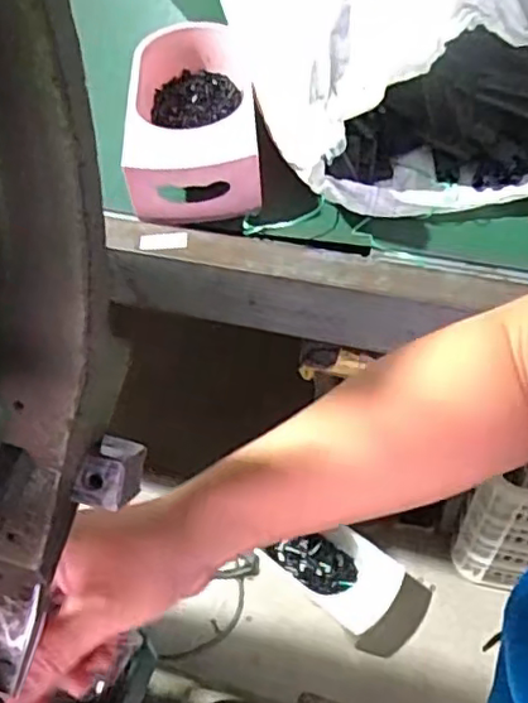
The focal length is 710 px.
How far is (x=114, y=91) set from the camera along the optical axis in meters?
1.300

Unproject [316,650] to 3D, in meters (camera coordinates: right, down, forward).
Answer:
(0.092, 0.530, 1.294)

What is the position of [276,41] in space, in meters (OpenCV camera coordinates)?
(0.015, -0.398, 0.895)

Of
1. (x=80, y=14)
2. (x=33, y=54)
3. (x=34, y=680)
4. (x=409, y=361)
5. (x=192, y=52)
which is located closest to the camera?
(x=33, y=54)

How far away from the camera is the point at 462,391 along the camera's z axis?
1.248 ft

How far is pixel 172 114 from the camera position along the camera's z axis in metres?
0.927

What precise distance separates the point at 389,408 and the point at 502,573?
3.556ft

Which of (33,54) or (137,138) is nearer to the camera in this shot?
(33,54)

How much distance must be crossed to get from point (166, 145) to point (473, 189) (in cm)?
34.8

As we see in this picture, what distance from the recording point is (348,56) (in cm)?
77.1

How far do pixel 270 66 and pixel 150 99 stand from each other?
0.569 ft

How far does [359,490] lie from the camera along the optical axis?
38.2 centimetres

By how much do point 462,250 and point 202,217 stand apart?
28.9 centimetres

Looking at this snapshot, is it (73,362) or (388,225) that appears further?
(388,225)

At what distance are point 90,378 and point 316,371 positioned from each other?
800mm

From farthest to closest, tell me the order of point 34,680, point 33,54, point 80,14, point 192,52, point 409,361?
point 80,14 > point 192,52 > point 409,361 > point 34,680 > point 33,54

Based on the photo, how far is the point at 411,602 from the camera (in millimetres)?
1362

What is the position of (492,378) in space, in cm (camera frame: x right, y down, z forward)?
(12.0, 1.4, 38.2)

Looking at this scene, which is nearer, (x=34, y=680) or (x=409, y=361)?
(x=34, y=680)

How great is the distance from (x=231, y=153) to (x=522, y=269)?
0.330 meters

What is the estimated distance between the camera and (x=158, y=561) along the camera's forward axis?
34.5 cm

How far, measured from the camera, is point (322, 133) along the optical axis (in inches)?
30.53

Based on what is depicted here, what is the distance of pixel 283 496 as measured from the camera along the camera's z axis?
370 mm
